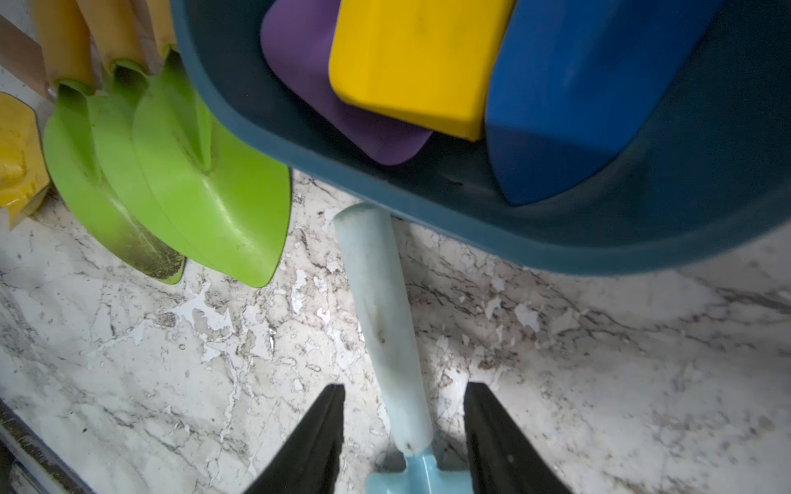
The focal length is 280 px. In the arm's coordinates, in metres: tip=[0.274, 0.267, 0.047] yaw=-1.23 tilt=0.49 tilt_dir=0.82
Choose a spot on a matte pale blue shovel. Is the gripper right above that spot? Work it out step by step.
Matte pale blue shovel: at (383, 338)
Where the gripper would land: (411, 373)
Error right in the image ≈ -0.011 m
Error up in the image ≈ 0.013 m
Image right, in the arm's axes = (cos(yaw), sin(yaw)) = (cos(-1.23), sin(-1.23)) = (0.334, -0.942)
Image up, in the arm's axes = (-sin(yaw), cos(yaw)) = (0.942, 0.334)
Move = error right × image right + error up × image up = -0.011 × (0.334, -0.942) + 0.013 × (0.942, 0.334) = (0.009, 0.015) m
Goal = tip + move = (0.274, 0.267) + (0.009, 0.015) = (0.283, 0.282) m
Length of the move = √(0.009² + 0.015²) = 0.017 m
Lined up (within 0.02 m)? 0.017 < 0.02, so yes
